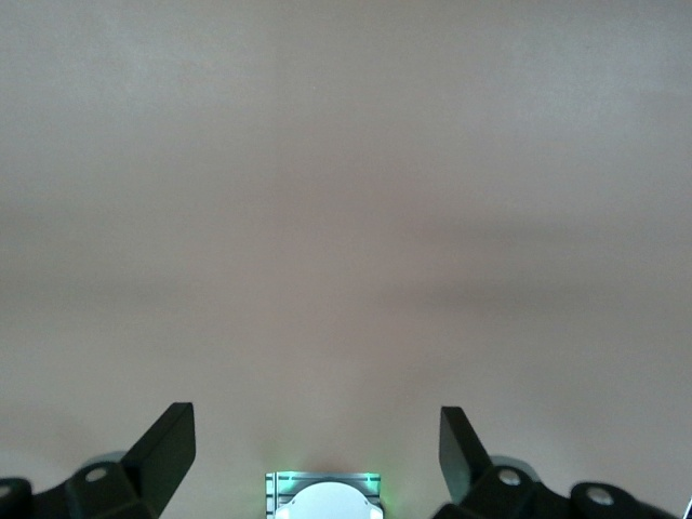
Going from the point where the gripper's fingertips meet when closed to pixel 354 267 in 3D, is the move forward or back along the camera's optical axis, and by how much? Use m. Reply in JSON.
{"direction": "forward", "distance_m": 0.430}

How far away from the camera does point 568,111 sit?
21.19 inches

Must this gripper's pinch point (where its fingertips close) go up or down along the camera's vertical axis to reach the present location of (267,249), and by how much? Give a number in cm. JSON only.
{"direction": "up", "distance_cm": 7.6}

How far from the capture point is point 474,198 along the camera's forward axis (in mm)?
569

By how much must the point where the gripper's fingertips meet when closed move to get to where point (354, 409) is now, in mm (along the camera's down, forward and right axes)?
(178, 507, 19)

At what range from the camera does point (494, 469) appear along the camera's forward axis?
0.354 ft

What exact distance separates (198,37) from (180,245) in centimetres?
26.4

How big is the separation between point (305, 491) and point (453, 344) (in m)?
0.358

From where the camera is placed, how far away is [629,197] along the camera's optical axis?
1.890 ft

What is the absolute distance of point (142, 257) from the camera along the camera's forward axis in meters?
0.579

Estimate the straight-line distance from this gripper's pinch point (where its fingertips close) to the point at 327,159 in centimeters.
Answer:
42.7

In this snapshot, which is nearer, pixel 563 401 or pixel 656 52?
pixel 656 52

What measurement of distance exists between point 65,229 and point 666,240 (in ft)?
2.769

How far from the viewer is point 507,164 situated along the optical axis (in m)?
0.557

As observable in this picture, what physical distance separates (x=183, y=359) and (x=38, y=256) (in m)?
0.244

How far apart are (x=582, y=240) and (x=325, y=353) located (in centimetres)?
40.7

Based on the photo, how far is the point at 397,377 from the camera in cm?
65.4

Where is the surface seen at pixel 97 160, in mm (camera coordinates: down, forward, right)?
(-130, 536, -324)

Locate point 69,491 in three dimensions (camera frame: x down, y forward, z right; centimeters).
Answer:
(5.5, 9.8, -6.6)

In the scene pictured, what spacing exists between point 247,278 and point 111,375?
27.0cm

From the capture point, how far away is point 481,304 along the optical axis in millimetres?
619

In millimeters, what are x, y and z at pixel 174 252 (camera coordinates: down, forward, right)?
(-12, 578, -241)

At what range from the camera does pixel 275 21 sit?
49.3 centimetres

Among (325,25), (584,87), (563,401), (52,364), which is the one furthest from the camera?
(563,401)

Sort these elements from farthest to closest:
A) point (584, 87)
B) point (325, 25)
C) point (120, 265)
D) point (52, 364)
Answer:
1. point (52, 364)
2. point (120, 265)
3. point (584, 87)
4. point (325, 25)

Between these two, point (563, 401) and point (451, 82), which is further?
point (563, 401)

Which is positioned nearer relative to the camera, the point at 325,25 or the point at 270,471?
the point at 325,25
